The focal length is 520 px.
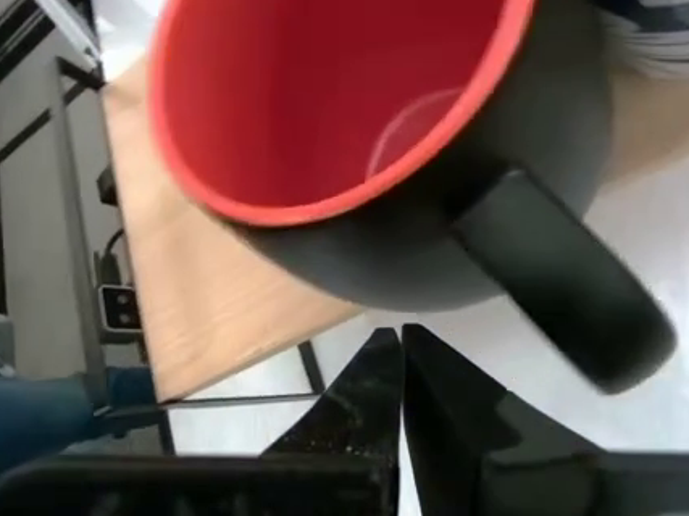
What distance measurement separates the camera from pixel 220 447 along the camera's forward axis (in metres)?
0.407

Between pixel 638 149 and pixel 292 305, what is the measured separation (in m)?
0.137

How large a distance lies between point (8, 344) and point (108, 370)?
4.301ft

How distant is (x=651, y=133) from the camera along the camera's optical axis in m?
0.162

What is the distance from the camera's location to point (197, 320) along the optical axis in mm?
241

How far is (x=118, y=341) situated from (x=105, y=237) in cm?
5.8

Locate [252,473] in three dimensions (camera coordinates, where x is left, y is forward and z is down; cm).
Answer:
(0.6, 3.4, 1.4)

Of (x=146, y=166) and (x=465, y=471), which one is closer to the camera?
(x=465, y=471)

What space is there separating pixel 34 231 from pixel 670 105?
2.402 meters

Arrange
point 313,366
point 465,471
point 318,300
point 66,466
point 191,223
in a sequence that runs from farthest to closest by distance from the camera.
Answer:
point 313,366, point 191,223, point 318,300, point 465,471, point 66,466

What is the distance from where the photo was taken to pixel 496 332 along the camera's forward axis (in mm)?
316

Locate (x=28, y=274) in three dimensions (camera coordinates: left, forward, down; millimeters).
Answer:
(1292, 2102, 69)

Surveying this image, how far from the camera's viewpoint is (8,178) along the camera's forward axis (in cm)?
230.8

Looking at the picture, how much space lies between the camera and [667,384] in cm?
26.8

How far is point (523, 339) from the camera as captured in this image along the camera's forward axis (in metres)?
0.307

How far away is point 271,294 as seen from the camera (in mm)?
223

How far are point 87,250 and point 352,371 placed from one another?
21.6 cm

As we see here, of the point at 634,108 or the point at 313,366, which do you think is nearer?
the point at 634,108

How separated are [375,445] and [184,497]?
0.093ft

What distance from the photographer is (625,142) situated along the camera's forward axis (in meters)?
0.165

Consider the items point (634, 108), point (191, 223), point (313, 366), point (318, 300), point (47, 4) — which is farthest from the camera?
point (47, 4)

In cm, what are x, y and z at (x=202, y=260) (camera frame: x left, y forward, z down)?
(6.7, 24.6, 0.1)

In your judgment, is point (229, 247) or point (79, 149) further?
point (79, 149)
